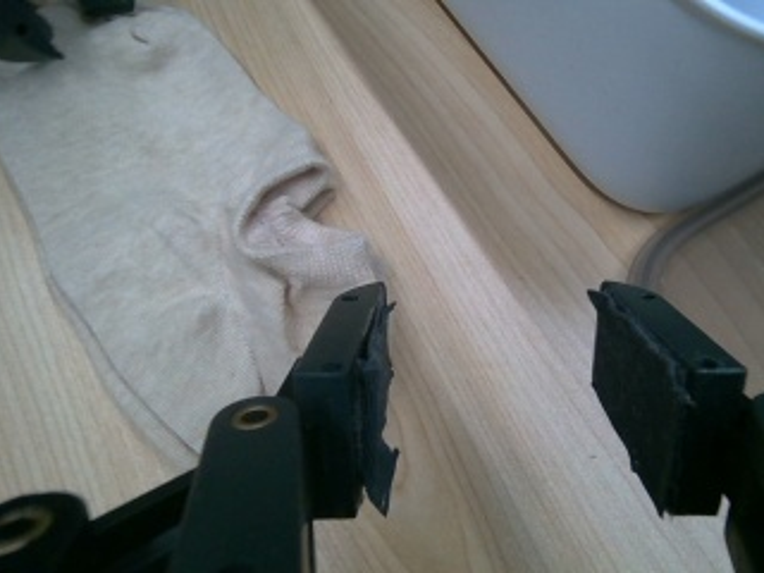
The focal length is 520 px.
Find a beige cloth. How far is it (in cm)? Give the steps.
Location: (168, 173)
Endpoints: (56, 290), (271, 105)
Apparent size = sqrt((271 - 56)^2 + (290 - 105)^2) = 284 px
Physical size ≈ 8.7 cm
Depth = focal length * physical size / apparent size = 520 * 8.7 / 284 = 15.9 cm
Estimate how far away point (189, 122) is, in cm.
17.8
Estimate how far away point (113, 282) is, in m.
0.153
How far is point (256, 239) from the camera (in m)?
0.151
